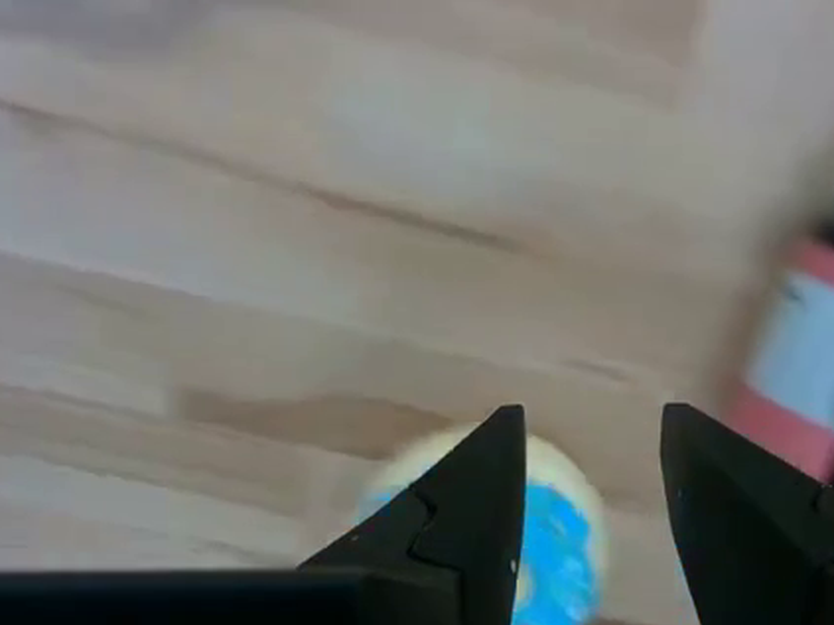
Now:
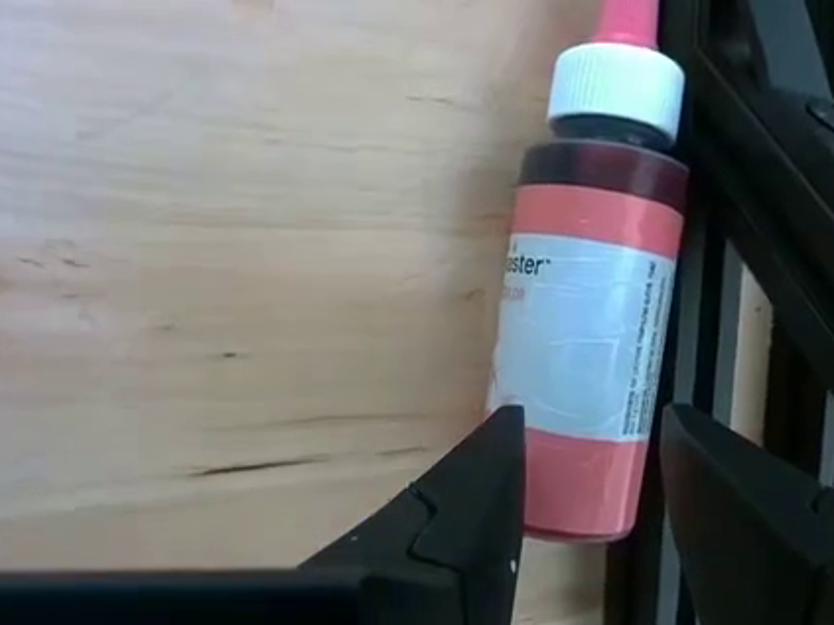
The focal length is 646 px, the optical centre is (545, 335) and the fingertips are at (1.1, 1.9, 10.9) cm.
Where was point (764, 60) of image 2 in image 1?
out of view
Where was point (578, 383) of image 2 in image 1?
[805, 378]
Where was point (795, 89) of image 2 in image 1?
out of view
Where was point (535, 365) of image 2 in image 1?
[780, 360]
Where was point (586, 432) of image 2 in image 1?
[800, 409]
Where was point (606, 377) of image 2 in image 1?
[826, 380]
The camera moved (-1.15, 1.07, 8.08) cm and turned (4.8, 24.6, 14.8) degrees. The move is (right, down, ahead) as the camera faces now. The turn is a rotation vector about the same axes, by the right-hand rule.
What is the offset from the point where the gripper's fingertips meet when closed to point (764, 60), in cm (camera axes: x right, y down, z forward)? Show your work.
Same point in image 1: out of view, so can't triangulate
Depth ≈ 13.2 cm
Right of the camera = (x − centre x) × depth ÷ focal length = (764 − 545) × 13.2 ÷ 646 = 4.5 cm
Down from the camera = (y − centre y) × depth ÷ focal length = (60 − 335) × 13.2 ÷ 646 = -5.6 cm
Offset = (right, down, depth) − fingertips = (4.5, -5.6, 13.2) − (1.1, 1.9, 10.9) = (3.4, -7.5, 2.3) cm
Would the fingertips close on that exact spot? no
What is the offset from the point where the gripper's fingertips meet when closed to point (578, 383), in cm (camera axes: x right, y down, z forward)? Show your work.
Same point in image 1: (805, 378)
Lens distortion: small
Corrected for the turn = (805, 378) rotated by (-4.8, -24.6, -14.8) degrees = (527, 399)
Shift in x = 527 − 578 = -51 px
Pixels from centre = 527 − 545 = -18 px
Depth = (focal length × move right − pixels from centre × move ahead) ÷ shift = (646 × (-1.15) − (-18) × 8.08) ÷ (-51) = (-742.9 − (-145.44)) ÷ (-51) = -597.46 ÷ (-51) = 11.7 cm
Right of the camera = (x − centre x) × depth ÷ focal length = (578 − 545) × 11.7 ÷ 646 = 0.6 cm
Down from the camera = (y − centre y) × depth ÷ focal length = (383 − 335) × 11.7 ÷ 646 = 0.9 cm
Offset = (right, down, depth) − fingertips = (0.6, 0.9, 11.7) − (1.1, 1.9, 10.9) = (-0.5, -1.0, 0.8) cm
Would the fingertips close on that exact spot? maybe
